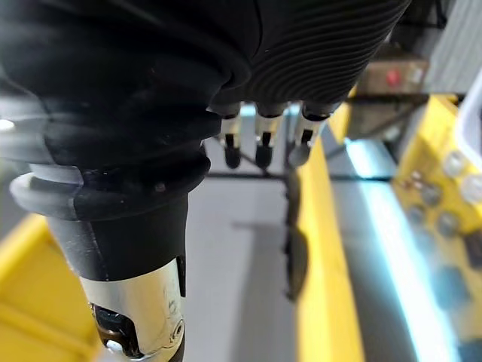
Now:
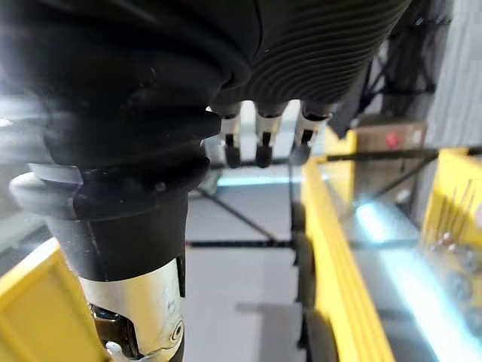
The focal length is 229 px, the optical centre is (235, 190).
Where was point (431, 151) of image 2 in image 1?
[423, 95]
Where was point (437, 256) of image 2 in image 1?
[405, 190]
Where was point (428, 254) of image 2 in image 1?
[399, 188]
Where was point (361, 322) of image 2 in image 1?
[329, 237]
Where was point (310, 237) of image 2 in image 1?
[301, 174]
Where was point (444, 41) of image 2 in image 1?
out of view
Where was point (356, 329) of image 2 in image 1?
[325, 241]
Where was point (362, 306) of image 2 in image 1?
[332, 227]
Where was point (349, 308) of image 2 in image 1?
[323, 228]
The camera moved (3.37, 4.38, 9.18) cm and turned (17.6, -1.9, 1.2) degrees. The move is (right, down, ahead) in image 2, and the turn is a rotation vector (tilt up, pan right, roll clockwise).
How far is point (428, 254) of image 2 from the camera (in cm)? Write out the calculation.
Same point in image 1: (399, 188)
Lens distortion: small
With the camera's turn undone = (399, 188) rotated by (-17.6, 1.9, -1.2) degrees = (419, 257)
Parallax in x = 419 - 428 = -9 px, too small to triangulate
Depth by eye: about 88.9 cm
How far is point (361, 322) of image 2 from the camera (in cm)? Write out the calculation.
Same point in image 1: (329, 237)
Lens distortion: small
With the camera's turn undone = (329, 237) rotated by (-17.6, 1.9, -1.2) degrees = (352, 317)
Parallax in x = 352 - 361 = -9 px, too small to triangulate
Depth by eye: about 33.4 cm
